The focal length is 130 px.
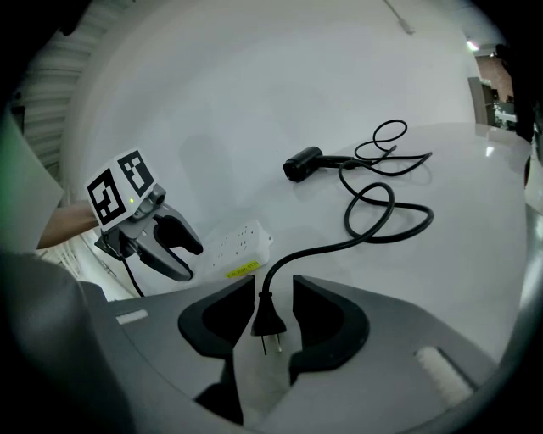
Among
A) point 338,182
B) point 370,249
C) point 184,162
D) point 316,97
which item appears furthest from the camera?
point 184,162

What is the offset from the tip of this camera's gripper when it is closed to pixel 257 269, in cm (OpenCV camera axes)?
(-1.4, 2.2, 5.2)

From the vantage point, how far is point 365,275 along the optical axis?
90mm

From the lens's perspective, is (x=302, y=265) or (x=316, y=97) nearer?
(x=302, y=265)

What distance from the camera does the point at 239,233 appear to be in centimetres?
20.2

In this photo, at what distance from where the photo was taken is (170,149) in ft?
1.416

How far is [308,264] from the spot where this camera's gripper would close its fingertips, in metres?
0.051

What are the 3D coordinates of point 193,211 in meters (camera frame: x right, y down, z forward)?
(-0.375, -0.008, 0.548)

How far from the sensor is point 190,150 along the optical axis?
0.440 m

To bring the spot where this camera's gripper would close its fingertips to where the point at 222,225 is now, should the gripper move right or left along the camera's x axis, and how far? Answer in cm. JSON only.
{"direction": "left", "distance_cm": 15.0}

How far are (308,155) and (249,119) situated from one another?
268mm

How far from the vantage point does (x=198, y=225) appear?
0.577 metres

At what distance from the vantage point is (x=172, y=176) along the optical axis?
0.480 metres

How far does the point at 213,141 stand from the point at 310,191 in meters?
0.420

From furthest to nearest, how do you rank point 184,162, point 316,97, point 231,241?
1. point 184,162
2. point 316,97
3. point 231,241

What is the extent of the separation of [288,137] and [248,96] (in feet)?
0.721

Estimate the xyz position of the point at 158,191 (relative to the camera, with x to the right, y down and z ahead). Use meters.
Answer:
(-0.173, -0.033, 0.153)

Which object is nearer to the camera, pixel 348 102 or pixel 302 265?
pixel 302 265

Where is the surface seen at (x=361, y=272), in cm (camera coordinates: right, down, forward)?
(7.8, 5.3, 9.5)

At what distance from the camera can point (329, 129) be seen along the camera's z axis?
1.388 feet

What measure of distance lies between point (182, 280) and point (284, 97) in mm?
589

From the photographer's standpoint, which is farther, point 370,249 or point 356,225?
point 356,225

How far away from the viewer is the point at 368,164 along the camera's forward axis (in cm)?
23.0

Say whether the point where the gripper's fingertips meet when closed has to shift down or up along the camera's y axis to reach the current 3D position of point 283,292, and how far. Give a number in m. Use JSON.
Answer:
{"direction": "down", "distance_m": 0.027}

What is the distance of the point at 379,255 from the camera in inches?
3.77

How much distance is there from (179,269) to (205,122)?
514mm

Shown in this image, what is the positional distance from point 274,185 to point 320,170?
171 mm
